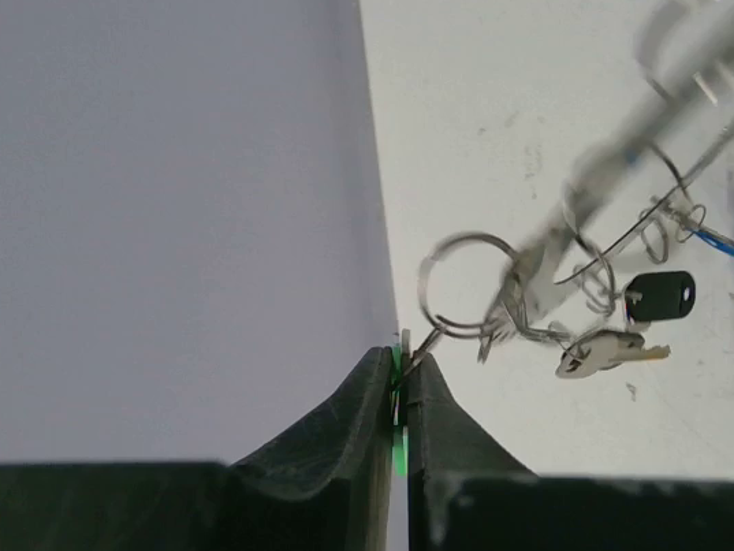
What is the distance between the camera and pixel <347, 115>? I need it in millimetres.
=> 595 millimetres.
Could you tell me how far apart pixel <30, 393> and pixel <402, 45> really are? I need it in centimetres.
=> 40.5 centimetres.
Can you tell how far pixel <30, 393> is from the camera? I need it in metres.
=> 0.482 metres.
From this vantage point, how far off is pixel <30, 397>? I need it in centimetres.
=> 48.2 centimetres.
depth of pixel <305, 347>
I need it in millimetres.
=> 604 millimetres.
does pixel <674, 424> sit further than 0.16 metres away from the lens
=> Yes.
